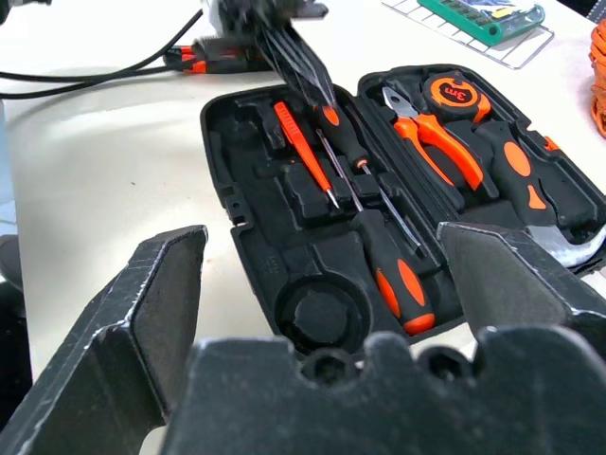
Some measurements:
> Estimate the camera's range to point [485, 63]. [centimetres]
Roughly 42.7 cm.
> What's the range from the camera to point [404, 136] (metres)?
Roughly 0.306 m.
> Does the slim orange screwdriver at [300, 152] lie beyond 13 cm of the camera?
Yes.
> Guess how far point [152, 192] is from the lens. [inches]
Roughly 10.9 in.
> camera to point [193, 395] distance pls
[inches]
Roughly 1.9 in.
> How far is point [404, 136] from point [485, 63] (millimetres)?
Roughly 207 mm.
